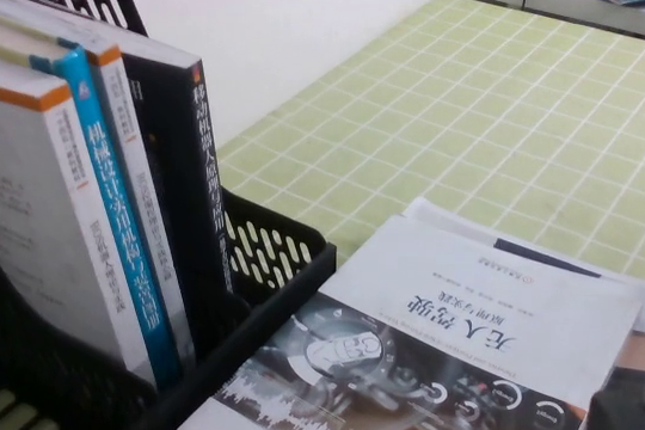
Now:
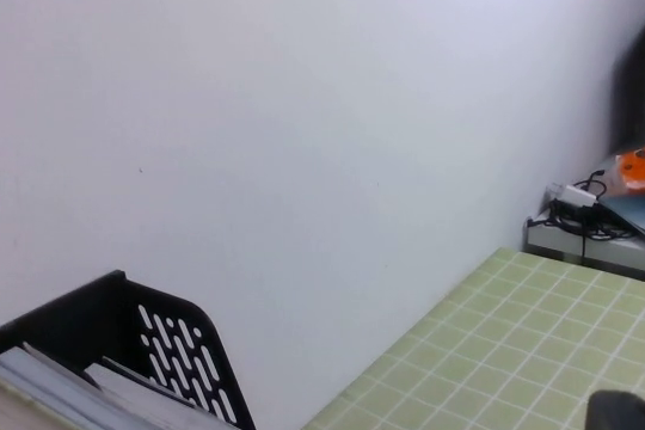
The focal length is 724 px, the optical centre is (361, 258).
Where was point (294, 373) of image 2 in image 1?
[219, 79]
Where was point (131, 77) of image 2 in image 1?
out of view
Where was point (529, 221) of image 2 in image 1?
out of view
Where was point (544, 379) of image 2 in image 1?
[466, 103]
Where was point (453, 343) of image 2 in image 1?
[383, 73]
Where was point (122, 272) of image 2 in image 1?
out of view
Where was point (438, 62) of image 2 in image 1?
out of view
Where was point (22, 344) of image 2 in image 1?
out of view
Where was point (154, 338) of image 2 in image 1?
out of view
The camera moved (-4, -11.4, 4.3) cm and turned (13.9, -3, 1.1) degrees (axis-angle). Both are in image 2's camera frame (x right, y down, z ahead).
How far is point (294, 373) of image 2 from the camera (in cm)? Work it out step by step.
Same point in image 1: (219, 79)
Lens distortion: small
Without the rotation = (219, 79) rotated by (-13.9, 3, -1.1) degrees = (260, 261)
Shift in y = 261 − 373 = -112 px
Pixels from centre = 261 − 258 = 3 px
Depth = (focal length × move down − pixels from centre × move ahead) / shift = (724 × (-11.4) − 3 × 4.3) / (-112) = (-8253.6 − 12.9) / (-112) = -8266.5 / (-112) = 73.8 cm
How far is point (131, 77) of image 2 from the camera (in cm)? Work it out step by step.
Same point in image 1: out of view, so can't triangulate
Estimated depth ≈ 50.1 cm
